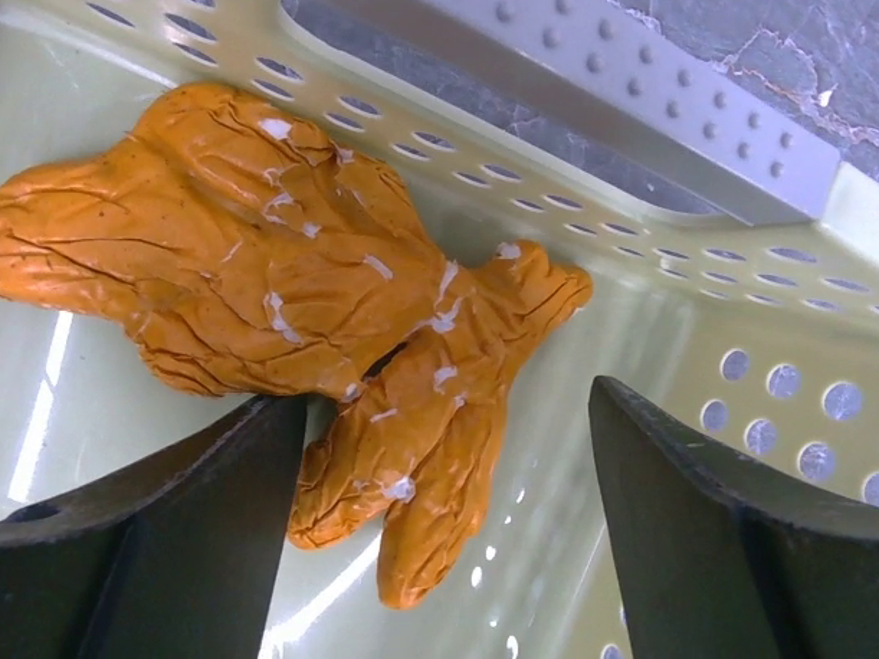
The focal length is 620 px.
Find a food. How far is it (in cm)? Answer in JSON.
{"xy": [230, 235], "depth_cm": 11.9}
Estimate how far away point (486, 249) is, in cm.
16.0
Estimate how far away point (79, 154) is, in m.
0.127
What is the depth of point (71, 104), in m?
0.125
